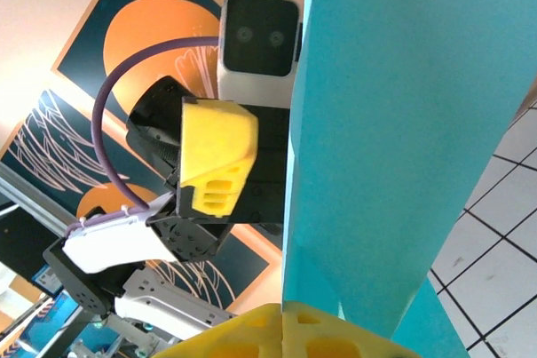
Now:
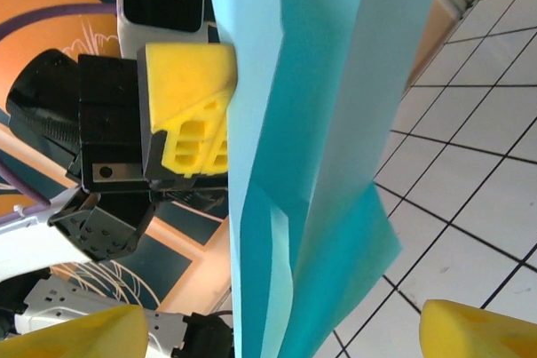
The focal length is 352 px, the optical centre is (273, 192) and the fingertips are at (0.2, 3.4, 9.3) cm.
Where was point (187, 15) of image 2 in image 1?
[280, 59]
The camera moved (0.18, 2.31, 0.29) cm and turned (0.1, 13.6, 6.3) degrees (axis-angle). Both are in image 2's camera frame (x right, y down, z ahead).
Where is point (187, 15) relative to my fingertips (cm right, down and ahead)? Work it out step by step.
Same point in image 1: (280, 59)
Lens distortion: small
With the camera's turn undone = (280, 59) rotated by (-0.1, -13.6, -6.3) degrees = (180, 61)
Disparity in y = 61 - 15 = 46 px
Pixels from centre = 61 - 192 = -131 px
Depth = (focal length * move down - pixels from centre * move ahead) / disparity = (352 * 2.31 - (-131) * 0.29) / 46 = (813.12 - (-37.99)) / 46 = 851.11 / 46 = 18.5 cm
Right of the camera = (x - centre x) * depth / focal length = (187 - 273) * 18.5 / 352 = -4.5 cm
Down from the camera = (y - centre y) * depth / focal length = (15 - 192) * 18.5 / 352 = -9.3 cm
From the fingertips = (right, down, depth) - fingertips = (-4.5, -9.3, 18.5) - (0.2, 3.4, 9.3) = (-4.7, -12.7, 9.2) cm
If I closed now, would that point be between the fingertips? no
